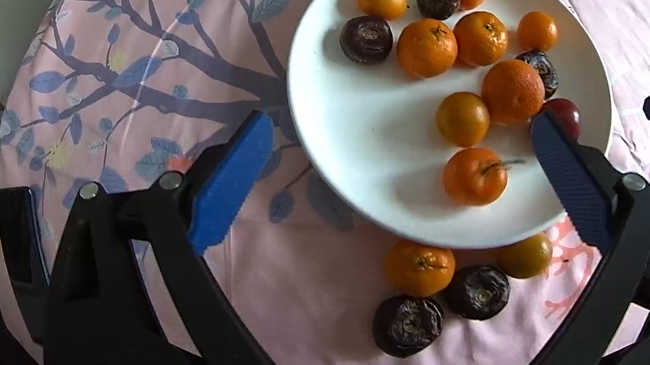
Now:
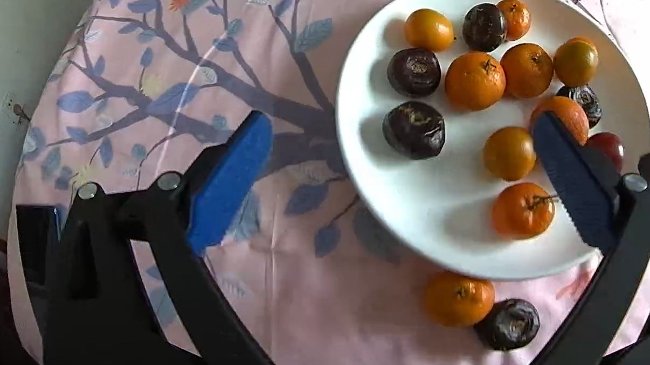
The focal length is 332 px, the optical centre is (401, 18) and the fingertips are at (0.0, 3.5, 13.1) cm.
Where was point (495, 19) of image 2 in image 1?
out of view
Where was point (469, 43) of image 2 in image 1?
[422, 11]
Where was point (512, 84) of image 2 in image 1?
[464, 50]
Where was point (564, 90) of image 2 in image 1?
[519, 57]
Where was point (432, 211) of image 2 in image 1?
[384, 178]
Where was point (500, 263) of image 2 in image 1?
[457, 230]
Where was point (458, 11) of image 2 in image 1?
out of view
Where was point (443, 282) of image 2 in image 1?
[401, 251]
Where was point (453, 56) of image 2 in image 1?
[405, 24]
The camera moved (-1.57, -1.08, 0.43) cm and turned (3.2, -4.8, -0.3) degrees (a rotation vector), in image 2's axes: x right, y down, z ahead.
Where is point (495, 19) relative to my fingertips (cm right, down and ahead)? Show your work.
In image 1: out of view, so can't triangulate
Depth by eye ≈ 26.7 cm
Right of the camera ≈ 7.8 cm
Down from the camera ≈ 0.1 cm
From the fingertips = (right, down, depth) - fingertips = (7.8, 0.1, 26.7) - (0.0, 3.5, 13.1) = (7.8, -3.4, 13.6) cm
Would closing now pinch that exact spot? no
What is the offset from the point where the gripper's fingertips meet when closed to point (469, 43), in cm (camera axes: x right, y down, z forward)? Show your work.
In image 1: (422, 11)
Lens distortion: small
With the camera's turn undone = (422, 11) rotated by (-3.2, 4.8, 0.3) degrees = (450, 30)
Parallax in x = 450 - 469 = -19 px
Pixels from centre = 450 - 401 = 49 px
Depth = (focal length × move right - pixels from centre × move ahead) / parallax = (332 × (-1.57) - 49 × 0.43) / (-19) = (-521.24 - 21.07) / (-19) = -542.31 / (-19) = 28.5 cm
Right of the camera = (x - centre x) × depth / focal length = (469 - 401) × 28.5 / 332 = 5.8 cm
Down from the camera = (y - centre y) × depth / focal length = (43 - 18) × 28.5 / 332 = 2.1 cm
From the fingertips = (right, down, depth) - fingertips = (5.8, 2.1, 28.5) - (0.0, 3.5, 13.1) = (5.8, -1.4, 15.4) cm
Would closing now pinch that exact spot? no
